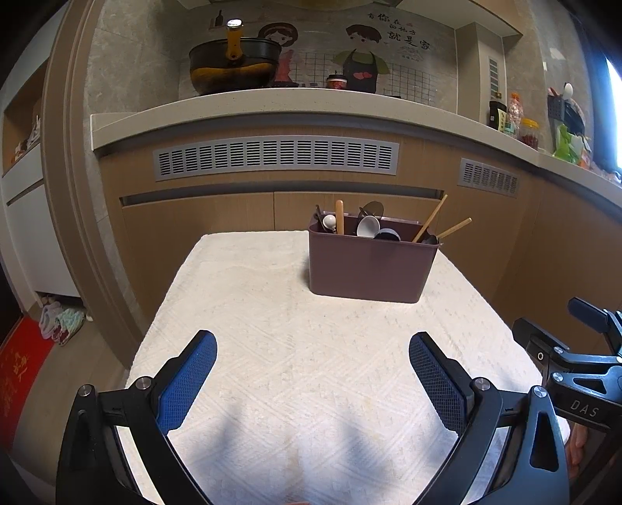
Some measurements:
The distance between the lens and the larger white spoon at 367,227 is 336 millimetres.
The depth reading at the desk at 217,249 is 479 millimetres.
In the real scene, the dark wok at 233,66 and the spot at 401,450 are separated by 853 millimetres, point to point.
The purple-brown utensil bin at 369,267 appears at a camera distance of 328 millimetres.
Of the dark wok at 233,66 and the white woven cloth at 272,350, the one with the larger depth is the dark wok.
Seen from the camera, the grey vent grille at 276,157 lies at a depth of 490 millimetres.
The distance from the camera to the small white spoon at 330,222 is 363 millimetres.
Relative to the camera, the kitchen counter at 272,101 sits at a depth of 404 millimetres.
